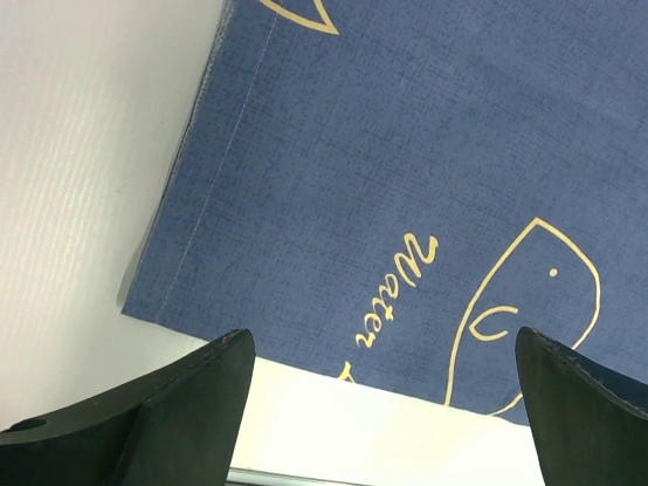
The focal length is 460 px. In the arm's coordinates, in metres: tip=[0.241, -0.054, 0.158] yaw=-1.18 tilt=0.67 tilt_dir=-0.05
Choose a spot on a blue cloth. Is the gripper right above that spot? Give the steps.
Blue cloth: at (409, 182)
Where the gripper would land: (311, 255)
Error right in the picture: about 0.062 m
Error up in the picture: about 0.042 m
Picture right, in the arm's axes = (cos(yaw), sin(yaw)) = (cos(-1.18), sin(-1.18)) = (0.381, -0.925)
Picture up, in the arm's axes = (-sin(yaw), cos(yaw)) = (0.925, 0.381)
Move = error right * picture right + error up * picture up = 0.062 * (0.381, -0.925) + 0.042 * (0.925, 0.381) = (0.062, -0.041) m
New position = tip + move = (0.241, -0.054) + (0.062, -0.041) = (0.303, -0.095) m
Length of the move = sqrt(0.062^2 + (-0.041)^2) = 0.074 m
Lined up (within 0.02 m)? 0.074 >= 0.02, so no
